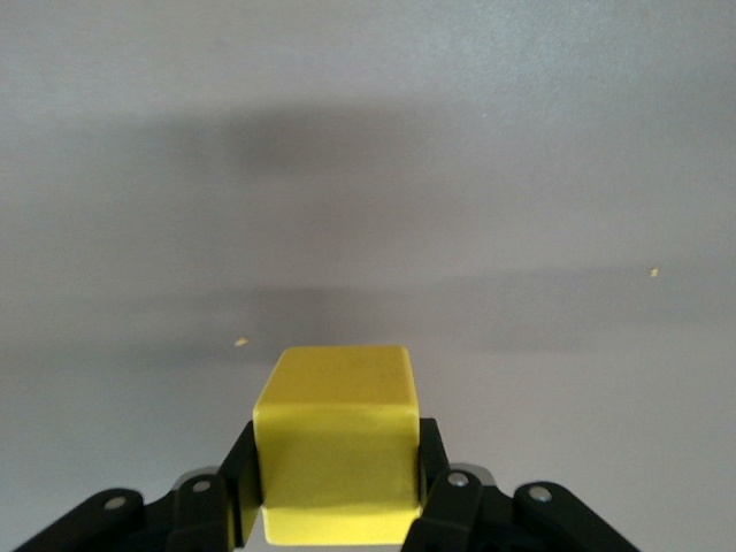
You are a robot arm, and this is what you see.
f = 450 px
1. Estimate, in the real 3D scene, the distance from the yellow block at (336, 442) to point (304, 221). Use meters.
0.149
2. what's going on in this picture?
a gripper is holding a block between its two fingers, with a plain, smooth surface behind it that has a couple of tiny specks on it.
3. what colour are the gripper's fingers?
they're black.
